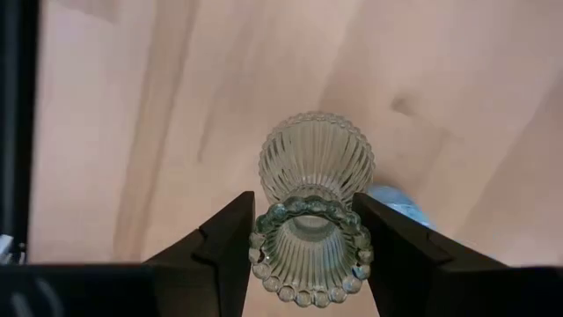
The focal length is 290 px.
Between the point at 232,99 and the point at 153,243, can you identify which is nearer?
the point at 232,99

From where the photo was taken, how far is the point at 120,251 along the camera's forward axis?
24.0 centimetres

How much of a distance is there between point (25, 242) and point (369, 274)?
11.37 inches

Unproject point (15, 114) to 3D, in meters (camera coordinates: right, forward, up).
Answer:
(-0.186, 0.198, 0.030)

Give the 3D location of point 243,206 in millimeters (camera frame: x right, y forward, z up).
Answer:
(-12, 90, -15)

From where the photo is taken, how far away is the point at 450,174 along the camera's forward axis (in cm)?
21.0

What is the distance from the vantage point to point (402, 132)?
20.0 centimetres

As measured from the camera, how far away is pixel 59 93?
0.196m

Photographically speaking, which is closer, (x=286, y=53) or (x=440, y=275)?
(x=440, y=275)

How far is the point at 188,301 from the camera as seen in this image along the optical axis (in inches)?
1.82

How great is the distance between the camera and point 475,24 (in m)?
0.176

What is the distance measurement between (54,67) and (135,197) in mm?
105

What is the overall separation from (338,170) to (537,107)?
0.172m

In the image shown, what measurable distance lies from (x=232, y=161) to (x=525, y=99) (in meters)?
0.206

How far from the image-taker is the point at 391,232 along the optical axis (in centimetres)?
7.6

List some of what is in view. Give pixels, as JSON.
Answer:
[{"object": "ribbed green-glass flared holder", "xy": [314, 211]}, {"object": "blue round holder", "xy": [397, 204]}]

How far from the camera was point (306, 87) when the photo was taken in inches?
7.53

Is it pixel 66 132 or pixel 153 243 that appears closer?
pixel 66 132
